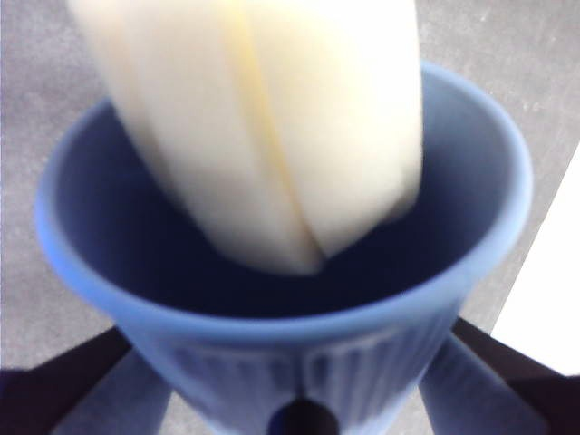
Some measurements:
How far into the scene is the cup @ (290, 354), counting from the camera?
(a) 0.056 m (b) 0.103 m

(a)

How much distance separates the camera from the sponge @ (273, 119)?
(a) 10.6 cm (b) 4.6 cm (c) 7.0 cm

(c)

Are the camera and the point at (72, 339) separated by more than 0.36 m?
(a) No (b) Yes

(a)

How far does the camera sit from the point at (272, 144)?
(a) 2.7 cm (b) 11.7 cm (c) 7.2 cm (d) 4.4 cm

(c)

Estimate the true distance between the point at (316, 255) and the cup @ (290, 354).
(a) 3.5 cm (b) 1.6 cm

(a)

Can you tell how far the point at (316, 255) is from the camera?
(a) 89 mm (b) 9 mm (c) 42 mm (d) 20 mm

(a)

